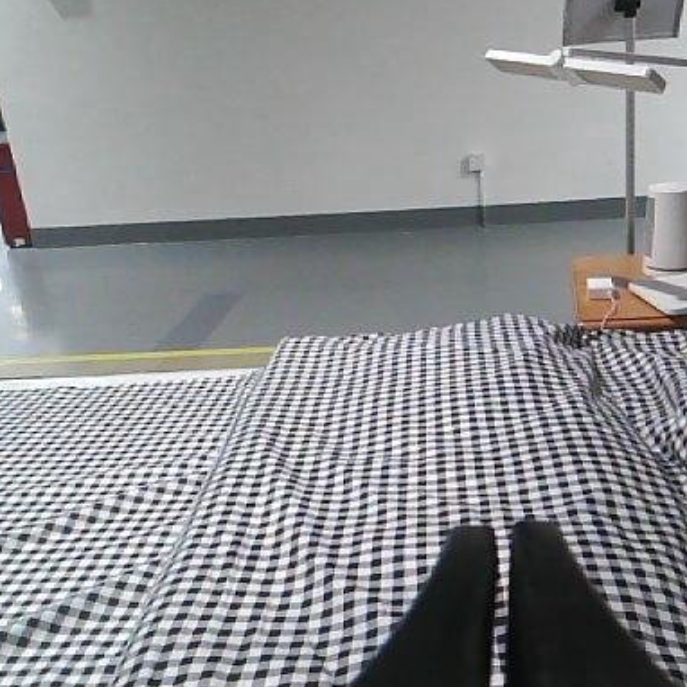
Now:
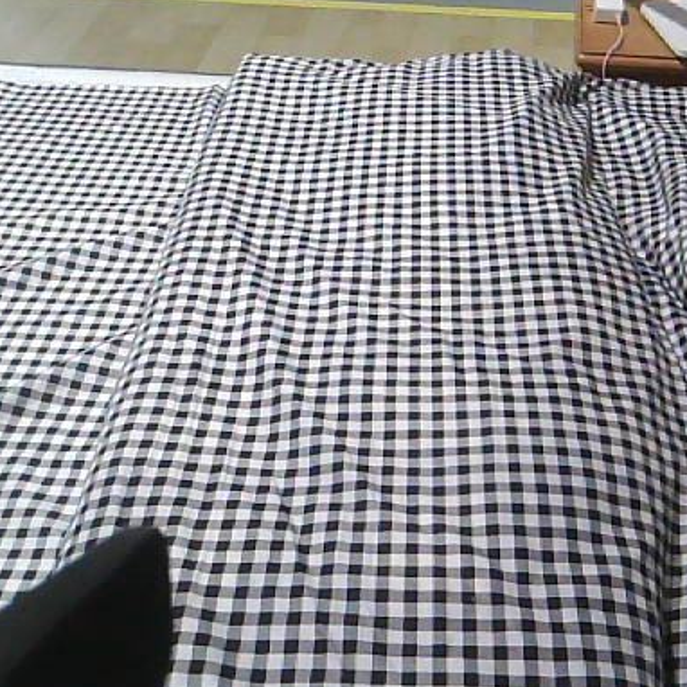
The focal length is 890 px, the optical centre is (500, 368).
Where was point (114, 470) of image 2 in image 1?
[148, 641]
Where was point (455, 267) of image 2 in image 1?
[478, 457]
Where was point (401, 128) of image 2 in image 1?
[422, 368]
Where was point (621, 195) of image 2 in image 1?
[630, 406]
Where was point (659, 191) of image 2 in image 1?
[664, 398]
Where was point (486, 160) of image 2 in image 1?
[501, 381]
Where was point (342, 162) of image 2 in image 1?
[370, 397]
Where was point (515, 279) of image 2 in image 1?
[536, 460]
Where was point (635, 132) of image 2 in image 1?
[636, 360]
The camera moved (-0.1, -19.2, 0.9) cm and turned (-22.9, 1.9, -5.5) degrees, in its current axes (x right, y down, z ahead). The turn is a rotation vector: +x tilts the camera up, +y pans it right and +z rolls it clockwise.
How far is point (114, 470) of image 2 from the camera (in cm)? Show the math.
Match in image 1: (148, 641)
Lens distortion: small
Corrected for the turn = (148, 641) rotated by (22.9, -1.9, 5.5) degrees = (118, 243)
Shift in y = 243 - 470 = -227 px
Pixels from centre = 243 - 368 = -125 px
Depth = (focal length * move down - pixels from centre * move ahead) / shift = (890 * (-19.2) - (-125) * 0.9) / (-227) = (-17088 - (-112.5)) / (-227) = -16975.5 / (-227) = 74.8 cm
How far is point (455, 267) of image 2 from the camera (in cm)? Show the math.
Match in image 1: (478, 457)
Lens distortion: small
Corrected for the turn = (478, 457) rotated by (22.9, -1.9, 5.5) degrees = (456, 89)
Shift in y = 89 - 267 = -178 px
Pixels from centre = 89 - 368 = -279 px
Depth = (focal length * move down - pixels from centre * move ahead) / shift = (890 * (-19.2) - (-279) * 0.9) / (-178) = (-17088 - (-251.1)) / (-178) = -16836.9 / (-178) = 94.6 cm
